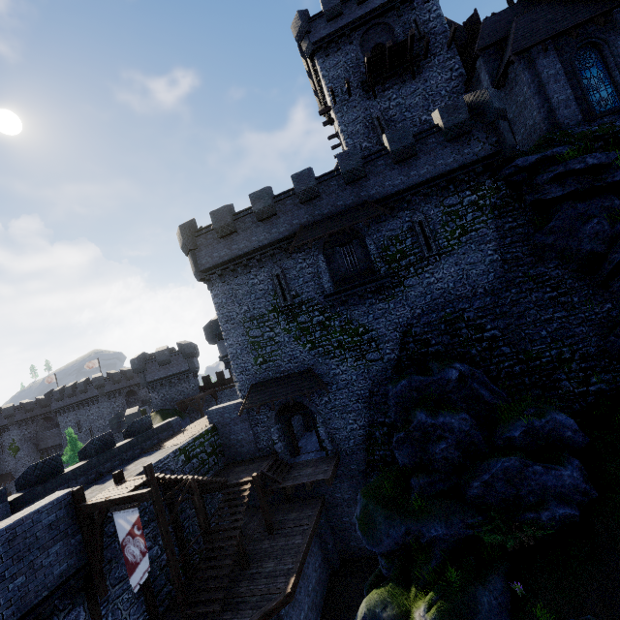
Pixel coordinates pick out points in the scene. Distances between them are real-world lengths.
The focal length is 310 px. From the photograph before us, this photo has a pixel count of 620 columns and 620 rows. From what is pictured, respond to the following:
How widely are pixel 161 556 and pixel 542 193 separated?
84.8 ft

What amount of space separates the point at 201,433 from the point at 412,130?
86.9ft

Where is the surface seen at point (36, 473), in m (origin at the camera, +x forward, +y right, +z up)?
(14.28, -12.61, -7.52)

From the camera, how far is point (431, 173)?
58.2ft

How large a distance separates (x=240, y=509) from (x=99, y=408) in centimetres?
4331

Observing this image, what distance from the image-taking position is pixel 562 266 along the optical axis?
631 inches

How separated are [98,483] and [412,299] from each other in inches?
756

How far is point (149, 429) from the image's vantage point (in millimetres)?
20812

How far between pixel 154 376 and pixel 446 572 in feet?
111

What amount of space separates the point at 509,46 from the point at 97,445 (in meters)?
32.5

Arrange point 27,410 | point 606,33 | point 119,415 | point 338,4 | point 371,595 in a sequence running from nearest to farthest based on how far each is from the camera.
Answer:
point 371,595
point 606,33
point 338,4
point 119,415
point 27,410

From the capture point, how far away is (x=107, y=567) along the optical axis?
12.4 metres

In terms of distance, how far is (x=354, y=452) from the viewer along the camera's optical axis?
63.1 feet

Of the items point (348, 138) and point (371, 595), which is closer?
point (371, 595)

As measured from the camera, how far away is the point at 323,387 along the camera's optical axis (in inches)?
742

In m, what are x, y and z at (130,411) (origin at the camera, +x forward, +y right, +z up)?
(35.28, -20.45, -11.52)

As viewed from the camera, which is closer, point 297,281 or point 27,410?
point 297,281

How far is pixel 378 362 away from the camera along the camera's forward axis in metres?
18.9

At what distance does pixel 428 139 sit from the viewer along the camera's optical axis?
17.8 meters

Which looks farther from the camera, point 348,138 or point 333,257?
point 348,138

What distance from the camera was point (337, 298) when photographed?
63.8 feet

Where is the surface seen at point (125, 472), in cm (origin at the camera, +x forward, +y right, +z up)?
(1595, -949, -835)

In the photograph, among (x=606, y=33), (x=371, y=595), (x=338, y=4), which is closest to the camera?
(x=371, y=595)
